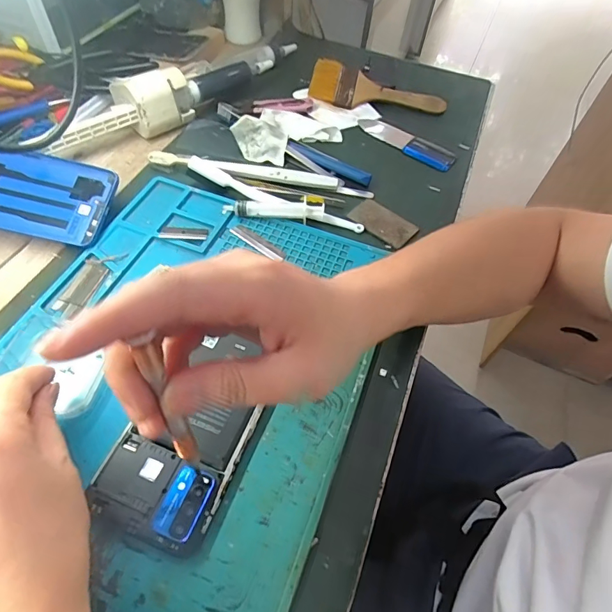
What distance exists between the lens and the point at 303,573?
234 mm

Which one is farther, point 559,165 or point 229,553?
point 559,165

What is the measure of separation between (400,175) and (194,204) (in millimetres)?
211

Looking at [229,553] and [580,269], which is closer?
[229,553]

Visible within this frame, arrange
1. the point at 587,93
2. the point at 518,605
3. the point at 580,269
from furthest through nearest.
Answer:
the point at 587,93, the point at 580,269, the point at 518,605

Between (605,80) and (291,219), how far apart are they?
3.126 ft

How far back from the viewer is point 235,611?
0.724ft

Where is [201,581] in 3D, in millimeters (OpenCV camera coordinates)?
(-56, 149, 228)

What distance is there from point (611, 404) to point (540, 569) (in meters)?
1.090

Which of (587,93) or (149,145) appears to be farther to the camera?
(587,93)

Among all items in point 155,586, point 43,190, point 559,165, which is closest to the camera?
point 155,586

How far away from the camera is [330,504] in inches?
10.07

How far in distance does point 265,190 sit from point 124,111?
0.570 feet

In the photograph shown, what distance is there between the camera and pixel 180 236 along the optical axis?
36.4 cm

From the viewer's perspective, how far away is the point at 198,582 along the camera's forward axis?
22.8 centimetres

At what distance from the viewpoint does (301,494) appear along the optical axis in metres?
0.256

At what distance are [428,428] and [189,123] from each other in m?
0.448

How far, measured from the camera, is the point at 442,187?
428 mm

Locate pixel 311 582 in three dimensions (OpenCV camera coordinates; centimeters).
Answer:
(0.3, 15.2, 23.2)

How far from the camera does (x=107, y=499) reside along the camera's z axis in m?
0.240

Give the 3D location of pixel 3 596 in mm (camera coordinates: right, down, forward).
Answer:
(-113, 108, 157)

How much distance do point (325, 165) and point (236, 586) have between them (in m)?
0.361

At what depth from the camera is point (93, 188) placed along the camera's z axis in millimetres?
370
